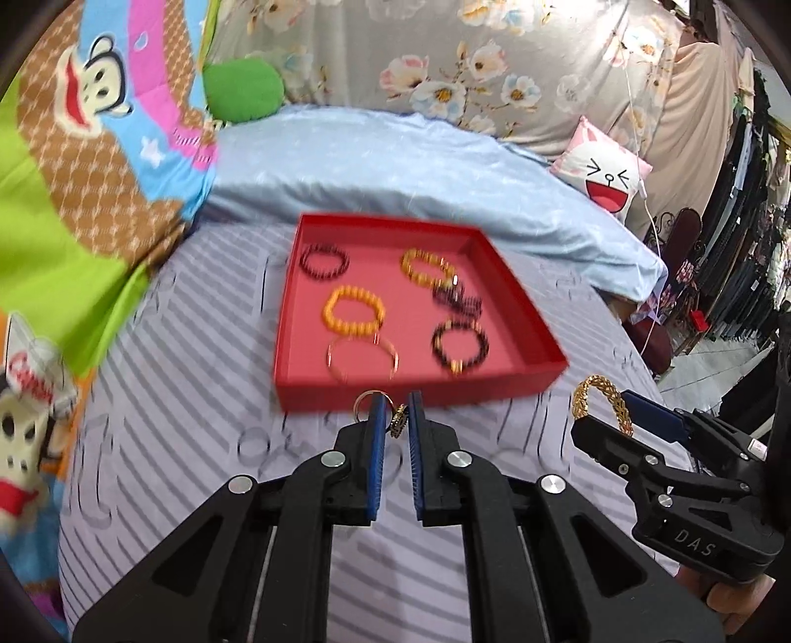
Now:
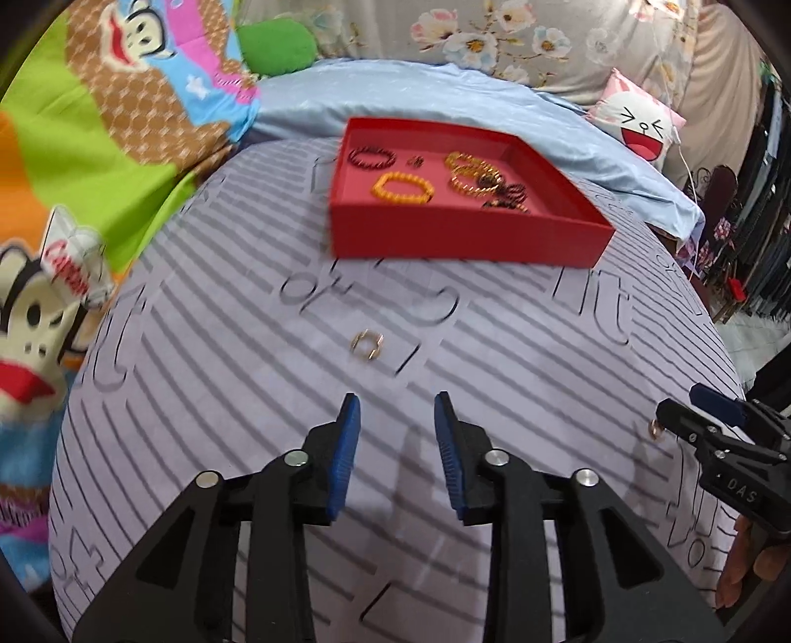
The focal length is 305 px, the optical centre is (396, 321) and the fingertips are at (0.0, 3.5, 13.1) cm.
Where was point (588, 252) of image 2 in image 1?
[539, 384]
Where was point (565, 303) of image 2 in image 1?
[509, 444]
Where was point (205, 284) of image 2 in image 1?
[165, 429]
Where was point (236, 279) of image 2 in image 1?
[192, 428]
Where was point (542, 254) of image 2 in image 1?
[492, 393]
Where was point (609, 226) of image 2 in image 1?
[562, 360]
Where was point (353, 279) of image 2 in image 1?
[303, 438]
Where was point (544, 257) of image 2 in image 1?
[493, 394]
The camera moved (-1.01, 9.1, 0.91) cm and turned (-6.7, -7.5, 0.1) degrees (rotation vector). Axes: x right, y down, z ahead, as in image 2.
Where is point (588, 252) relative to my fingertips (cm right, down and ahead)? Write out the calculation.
In image 1: (539, 384)
Lens distortion: too large to triangulate
Depth by eye ≈ 22.7 cm
Right of the camera ≈ 17.1 cm
Down from the camera ≈ -6.2 cm
Offset = (right, down, depth) - fingertips = (17.1, -6.2, 22.7) - (0.0, 3.5, 13.1) = (17.1, -9.7, 9.6) cm
Between the fingers? no
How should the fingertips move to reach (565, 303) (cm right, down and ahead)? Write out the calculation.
In image 1: (509, 444)
Lens distortion: too large to triangulate
Depth by eye ≈ 21.7 cm
Right of the camera ≈ 13.6 cm
Down from the camera ≈ -1.5 cm
Offset = (right, down, depth) - fingertips = (13.6, -1.5, 21.7) - (0.0, 3.5, 13.1) = (13.6, -5.0, 8.6) cm
Between the fingers? no
